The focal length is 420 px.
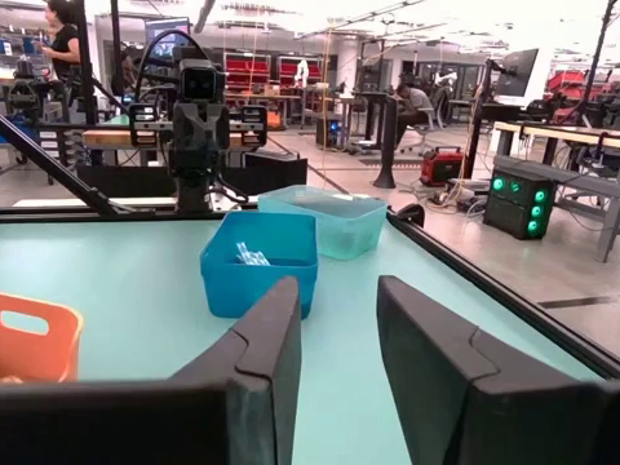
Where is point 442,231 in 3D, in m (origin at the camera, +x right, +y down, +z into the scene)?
(1.182, -0.006, 3.783)

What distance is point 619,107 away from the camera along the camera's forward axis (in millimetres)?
3457

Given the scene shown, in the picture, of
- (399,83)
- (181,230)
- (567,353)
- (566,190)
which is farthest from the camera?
(399,83)

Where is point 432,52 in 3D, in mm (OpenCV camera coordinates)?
(1322, -1957, 4562)

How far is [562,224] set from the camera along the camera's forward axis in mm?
4104

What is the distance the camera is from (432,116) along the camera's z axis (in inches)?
185.28

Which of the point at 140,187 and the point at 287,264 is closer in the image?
the point at 287,264

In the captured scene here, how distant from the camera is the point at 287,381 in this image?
7.6cm

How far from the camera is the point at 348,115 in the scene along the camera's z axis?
16.022 feet

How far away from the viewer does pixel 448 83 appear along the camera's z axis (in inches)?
181.49

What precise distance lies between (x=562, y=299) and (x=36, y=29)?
4.858m

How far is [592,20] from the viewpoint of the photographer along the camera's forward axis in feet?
13.067

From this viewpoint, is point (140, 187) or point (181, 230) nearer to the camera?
point (181, 230)

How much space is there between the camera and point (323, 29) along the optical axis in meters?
4.506

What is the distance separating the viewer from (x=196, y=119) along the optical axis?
0.526 m

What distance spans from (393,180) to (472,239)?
1413 mm

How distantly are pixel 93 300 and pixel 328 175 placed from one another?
4.393 metres

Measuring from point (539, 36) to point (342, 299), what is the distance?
4773mm

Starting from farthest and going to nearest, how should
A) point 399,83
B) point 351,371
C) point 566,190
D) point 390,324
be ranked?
point 399,83 → point 566,190 → point 351,371 → point 390,324

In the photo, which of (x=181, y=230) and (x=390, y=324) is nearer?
(x=390, y=324)

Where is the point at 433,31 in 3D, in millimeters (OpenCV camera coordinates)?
(1300, -2123, 4436)

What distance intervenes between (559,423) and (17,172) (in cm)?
444.8

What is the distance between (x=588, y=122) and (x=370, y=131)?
7.099 ft
